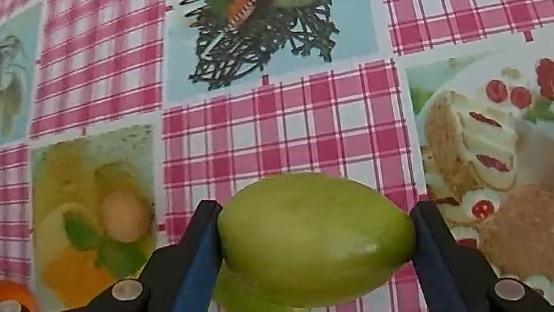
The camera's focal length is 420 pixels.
Operator: To grasp the large green fruit near x=305, y=238, what opening width is needed? Tell me briefly.
Robot: The estimated width of the large green fruit near x=305, y=238 is 5.0 centimeters.
